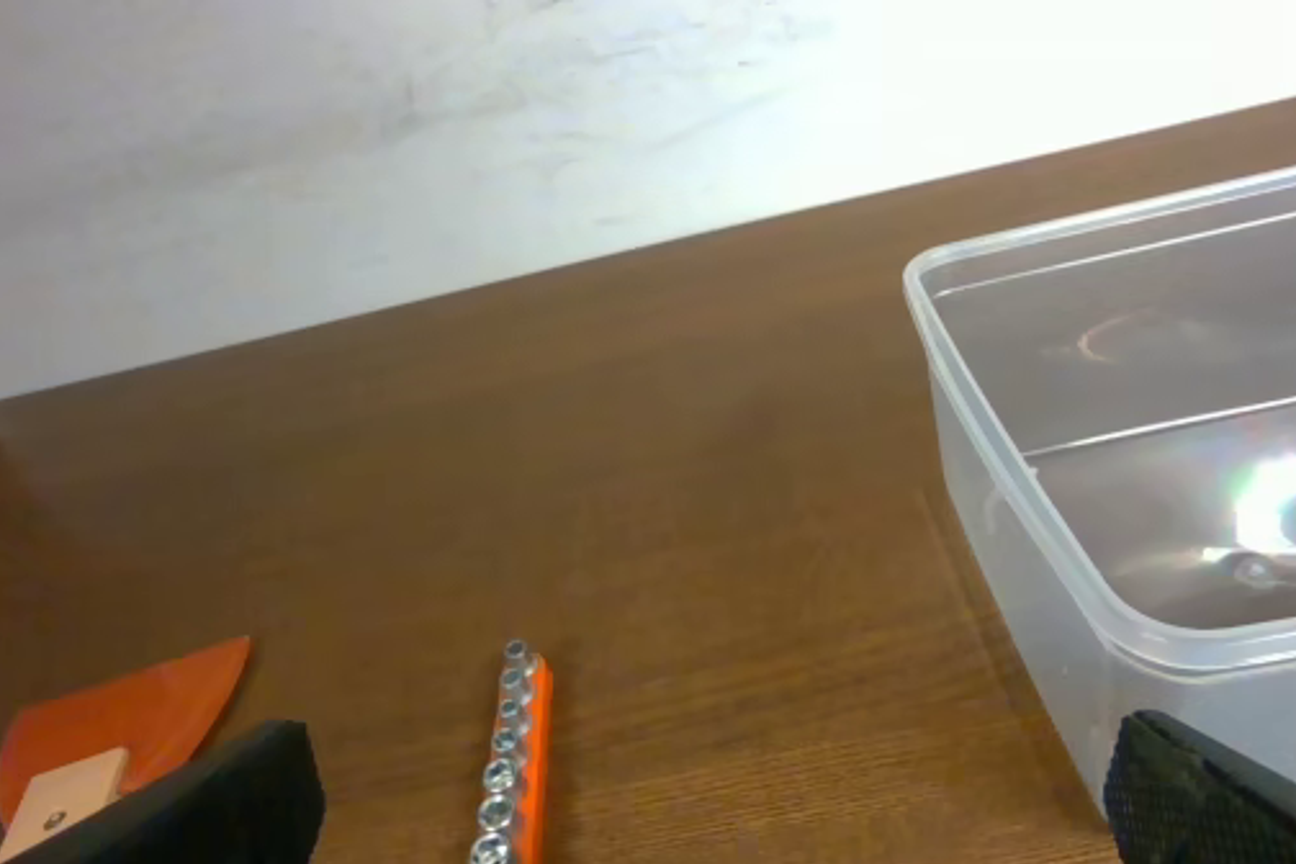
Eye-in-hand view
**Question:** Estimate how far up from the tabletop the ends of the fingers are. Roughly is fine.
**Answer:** 16 cm

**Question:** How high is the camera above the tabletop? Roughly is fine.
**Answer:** 24 cm

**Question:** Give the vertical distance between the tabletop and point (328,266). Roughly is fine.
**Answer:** 4 cm

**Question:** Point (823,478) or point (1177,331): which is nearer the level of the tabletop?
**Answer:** point (823,478)

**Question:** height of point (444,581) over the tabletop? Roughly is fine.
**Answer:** 0 cm

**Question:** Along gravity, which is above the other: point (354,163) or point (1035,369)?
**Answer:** point (354,163)

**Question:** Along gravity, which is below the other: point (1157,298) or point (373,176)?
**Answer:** point (1157,298)

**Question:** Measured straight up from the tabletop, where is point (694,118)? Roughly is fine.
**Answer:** 8 cm

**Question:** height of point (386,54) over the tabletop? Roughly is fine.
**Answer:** 16 cm

